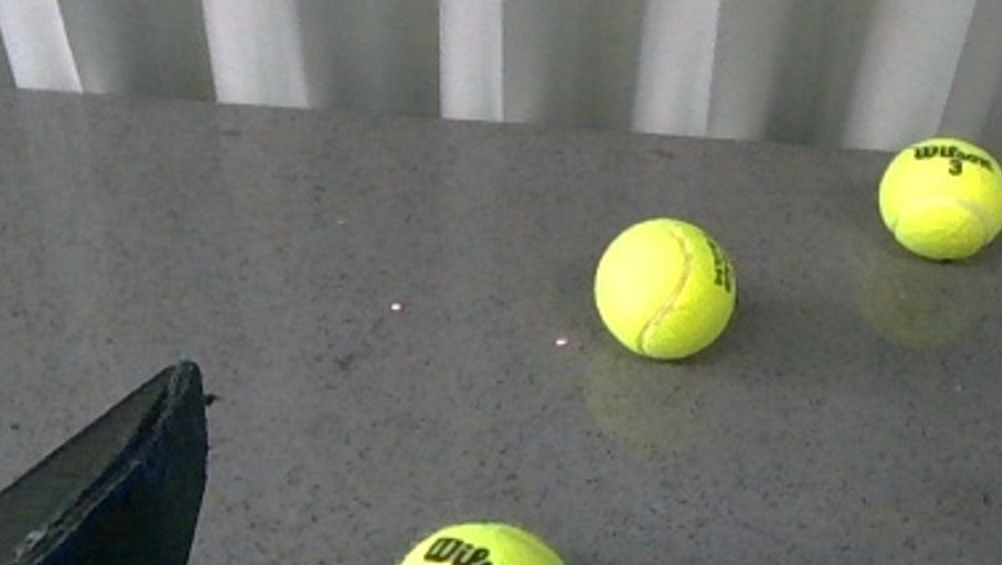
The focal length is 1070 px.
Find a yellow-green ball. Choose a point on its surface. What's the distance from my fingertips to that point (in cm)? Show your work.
Where the fingertips would meet: pixel (628, 410), depth: about 10.2 cm
Yellow-green ball: pixel (942, 190), depth: about 58.2 cm
Forward = object depth - fingertip depth = 58.2 - 10.2 = 48.0 cm
Right of the fingertips: about 21.4 cm
Down from the fingertips: about -1.9 cm
Total distance = sqrt(forward^2 + right^2 + down^2) = sqrt(48.0^2 + 21.4^2 + (-1.9)^2) = 52.6 cm
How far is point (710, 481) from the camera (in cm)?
45.6
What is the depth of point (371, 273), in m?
0.57
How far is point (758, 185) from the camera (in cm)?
67.5
